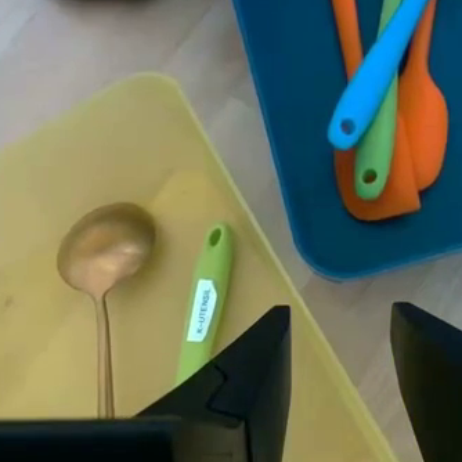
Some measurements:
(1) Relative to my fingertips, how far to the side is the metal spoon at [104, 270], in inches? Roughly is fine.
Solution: Left: 4 inches
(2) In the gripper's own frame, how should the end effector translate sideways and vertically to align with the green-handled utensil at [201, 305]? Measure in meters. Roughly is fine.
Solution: Left: 0.05 meters / down: 0.04 meters
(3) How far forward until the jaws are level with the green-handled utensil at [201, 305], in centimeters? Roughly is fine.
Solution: About 9 centimeters
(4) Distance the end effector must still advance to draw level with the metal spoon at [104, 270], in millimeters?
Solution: About 98 millimeters
